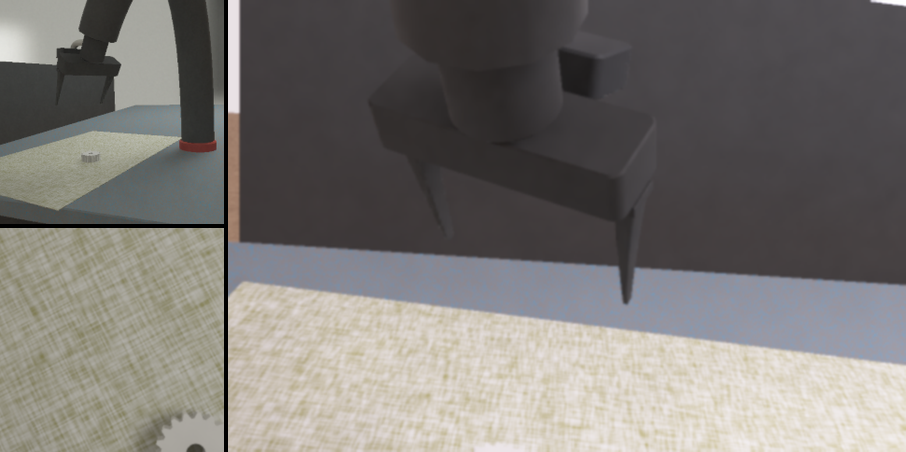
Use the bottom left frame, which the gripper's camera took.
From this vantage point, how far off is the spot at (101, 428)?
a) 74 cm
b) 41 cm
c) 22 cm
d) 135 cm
c) 22 cm

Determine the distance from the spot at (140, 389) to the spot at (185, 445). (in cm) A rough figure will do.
4 cm

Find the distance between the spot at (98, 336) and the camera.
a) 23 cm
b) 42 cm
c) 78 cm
a) 23 cm

